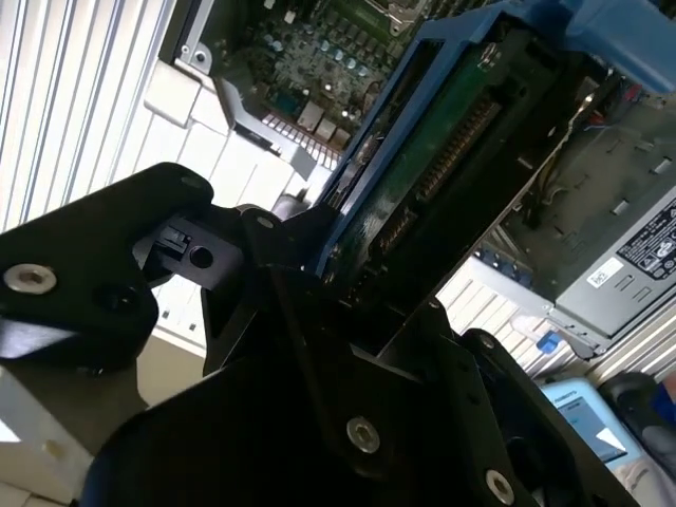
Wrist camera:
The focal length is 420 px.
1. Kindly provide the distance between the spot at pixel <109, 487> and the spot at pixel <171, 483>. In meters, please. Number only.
0.007
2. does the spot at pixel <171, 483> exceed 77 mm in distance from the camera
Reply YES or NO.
NO
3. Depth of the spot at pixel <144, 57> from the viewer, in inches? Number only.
16.4
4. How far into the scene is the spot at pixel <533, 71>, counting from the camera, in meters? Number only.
0.090
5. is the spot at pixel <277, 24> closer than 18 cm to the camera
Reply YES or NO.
NO
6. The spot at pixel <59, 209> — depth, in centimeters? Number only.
8.1
